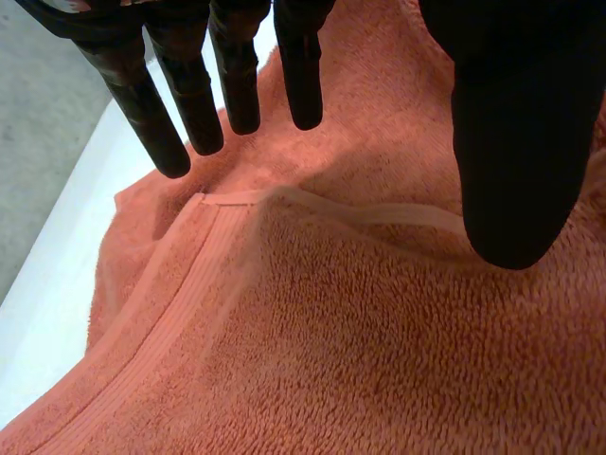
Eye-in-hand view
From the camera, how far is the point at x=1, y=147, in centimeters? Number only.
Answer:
59.7
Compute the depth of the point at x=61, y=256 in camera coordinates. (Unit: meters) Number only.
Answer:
0.464
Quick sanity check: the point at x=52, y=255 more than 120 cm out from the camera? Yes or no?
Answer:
no
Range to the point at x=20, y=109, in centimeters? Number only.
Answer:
64.4
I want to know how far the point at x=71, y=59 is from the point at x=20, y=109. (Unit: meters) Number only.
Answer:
0.190
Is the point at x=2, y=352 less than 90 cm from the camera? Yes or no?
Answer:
yes
